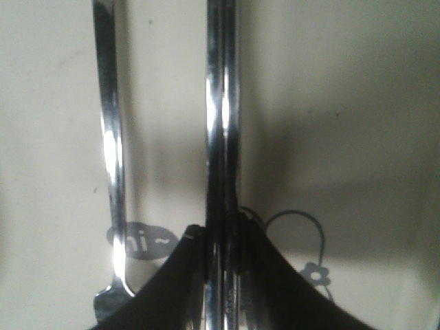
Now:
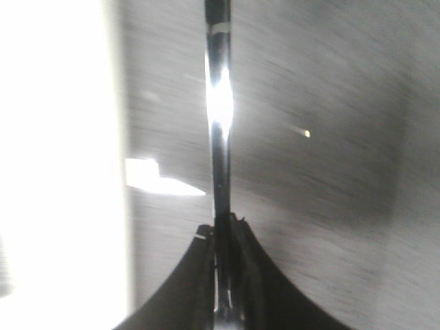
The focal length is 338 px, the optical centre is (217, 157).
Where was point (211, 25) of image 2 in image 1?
moved
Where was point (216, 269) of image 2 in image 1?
on the gripper
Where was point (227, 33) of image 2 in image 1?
moved
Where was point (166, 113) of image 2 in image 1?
out of view
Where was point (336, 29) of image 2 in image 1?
out of view
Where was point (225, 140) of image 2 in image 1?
moved
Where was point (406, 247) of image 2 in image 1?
out of view
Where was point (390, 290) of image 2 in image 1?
out of view
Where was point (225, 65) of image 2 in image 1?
moved
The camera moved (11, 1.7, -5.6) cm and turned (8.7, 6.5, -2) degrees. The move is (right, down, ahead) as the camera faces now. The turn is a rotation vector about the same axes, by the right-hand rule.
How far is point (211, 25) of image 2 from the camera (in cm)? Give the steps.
In image 1: it moved, so can't triangulate
Estimated depth ≈ 11.4 cm
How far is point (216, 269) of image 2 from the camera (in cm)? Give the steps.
In image 1: it moves with the camera, so can't triangulate
Estimated depth ≈ 9.8 cm
